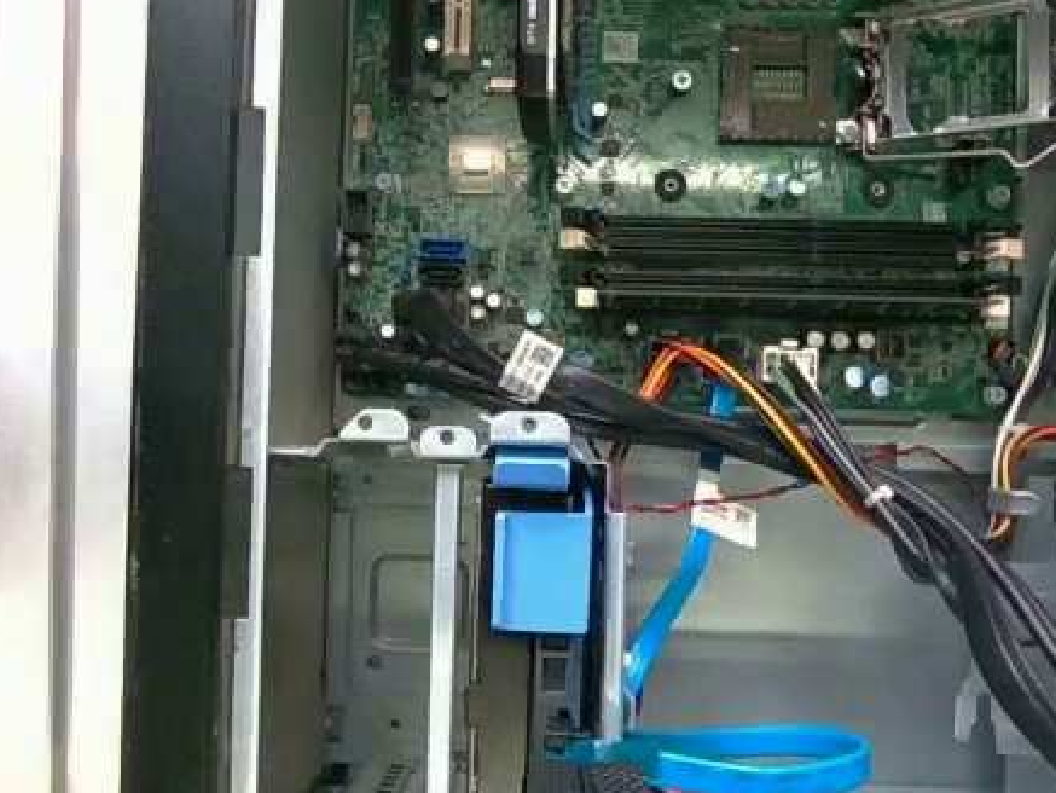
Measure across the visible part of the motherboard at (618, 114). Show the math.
Actual size ≈ 21.5 cm
Opposite edges: (350, 103), (944, 129)
Size in the image = √((944 - 350)² + (129 - 103)²) = 595 px
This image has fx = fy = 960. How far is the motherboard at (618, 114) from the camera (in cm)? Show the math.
Depth = focal length · actual size / size in the image = 960 · 21.5 / 595 = 34.7 cm
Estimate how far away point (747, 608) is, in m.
0.364
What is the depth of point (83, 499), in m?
0.377
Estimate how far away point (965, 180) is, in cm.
33.8
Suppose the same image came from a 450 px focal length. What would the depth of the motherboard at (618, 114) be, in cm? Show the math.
Depth = focal length · actual size / size in the image = 450 · 21.5 / 595 = 16.3 cm
